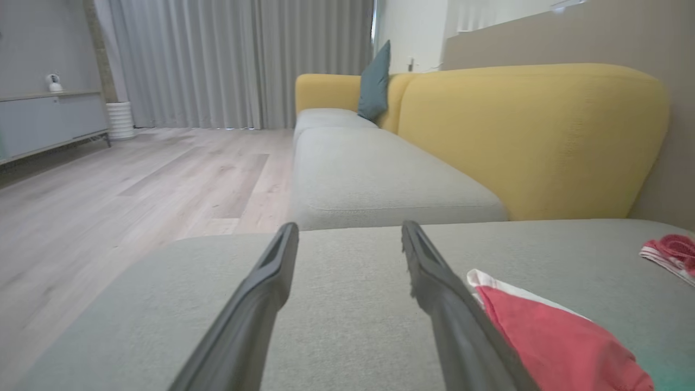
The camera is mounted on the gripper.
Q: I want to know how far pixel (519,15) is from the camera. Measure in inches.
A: Close to 53.3 in.
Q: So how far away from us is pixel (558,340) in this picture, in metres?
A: 0.198 m or so.
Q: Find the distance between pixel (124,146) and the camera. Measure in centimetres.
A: Somewhere near 242.8 cm.
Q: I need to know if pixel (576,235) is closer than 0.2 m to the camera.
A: nope
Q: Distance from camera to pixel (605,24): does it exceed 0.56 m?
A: yep
